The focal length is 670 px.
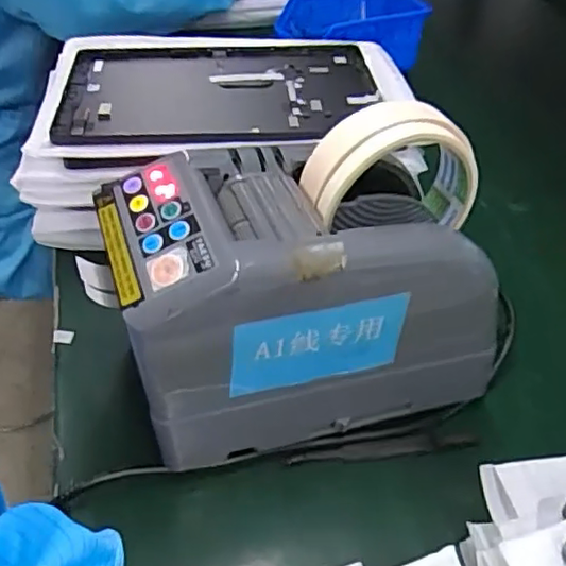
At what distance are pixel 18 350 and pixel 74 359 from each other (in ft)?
3.311

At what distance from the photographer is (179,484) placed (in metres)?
0.360

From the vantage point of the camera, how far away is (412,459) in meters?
0.381

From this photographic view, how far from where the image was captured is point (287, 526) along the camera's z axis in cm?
36.9

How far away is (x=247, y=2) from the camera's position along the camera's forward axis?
82.6 cm

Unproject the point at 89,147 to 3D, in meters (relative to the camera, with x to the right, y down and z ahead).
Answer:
(-0.134, -0.094, 0.455)

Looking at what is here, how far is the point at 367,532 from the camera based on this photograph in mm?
371

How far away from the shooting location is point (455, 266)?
0.329 metres

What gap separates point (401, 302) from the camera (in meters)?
0.330

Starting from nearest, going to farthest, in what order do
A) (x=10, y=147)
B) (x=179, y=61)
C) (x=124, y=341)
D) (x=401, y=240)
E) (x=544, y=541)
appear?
(x=544, y=541) → (x=401, y=240) → (x=124, y=341) → (x=179, y=61) → (x=10, y=147)

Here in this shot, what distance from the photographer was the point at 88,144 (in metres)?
0.455

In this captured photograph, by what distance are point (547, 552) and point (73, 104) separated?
0.422 meters

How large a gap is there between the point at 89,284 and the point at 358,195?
0.145m

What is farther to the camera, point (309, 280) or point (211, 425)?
point (211, 425)

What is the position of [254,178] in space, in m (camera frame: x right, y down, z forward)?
(-0.015, -0.055, 0.355)

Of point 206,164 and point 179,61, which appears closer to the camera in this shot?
point 206,164

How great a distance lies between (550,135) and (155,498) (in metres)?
0.777

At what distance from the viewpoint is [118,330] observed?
43.5cm

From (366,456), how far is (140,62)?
1.250 feet

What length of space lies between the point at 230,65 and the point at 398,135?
0.942 feet

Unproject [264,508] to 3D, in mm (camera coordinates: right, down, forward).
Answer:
(-10, 123, 368)

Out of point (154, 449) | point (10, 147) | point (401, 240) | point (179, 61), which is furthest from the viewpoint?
point (10, 147)
